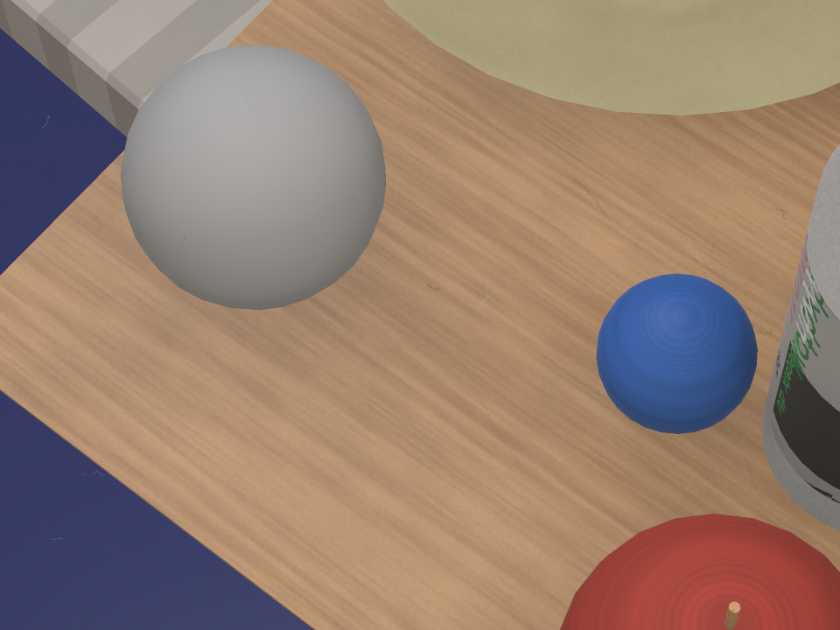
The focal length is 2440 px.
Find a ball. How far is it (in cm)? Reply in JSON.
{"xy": [253, 177], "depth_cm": 58.2}
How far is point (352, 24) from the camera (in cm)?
67.7
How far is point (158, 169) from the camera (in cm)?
59.0
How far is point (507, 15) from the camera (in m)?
0.663
